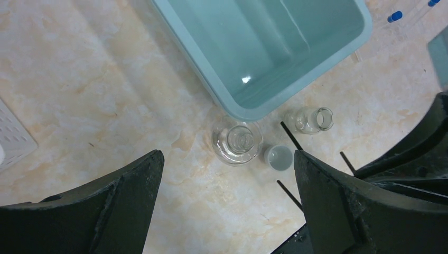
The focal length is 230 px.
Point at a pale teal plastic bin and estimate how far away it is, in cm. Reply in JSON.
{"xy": [260, 46], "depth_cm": 39.2}
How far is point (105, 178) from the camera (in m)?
0.097
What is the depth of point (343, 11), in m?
0.286
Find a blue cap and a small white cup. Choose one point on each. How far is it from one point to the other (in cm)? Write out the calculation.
Blue cap: pixel (397, 15), depth ≈ 35.6 cm
Small white cup: pixel (279, 157), depth ≈ 37.3 cm
Offset in the image plane ≈ 29.1 cm
Depth offset = 37.3 - 35.6 = 1.7 cm
Distance = √(offset in the image plane² + depth offset²) = √(29.1² + 1.7²) = 29.1 cm
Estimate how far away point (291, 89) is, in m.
0.247
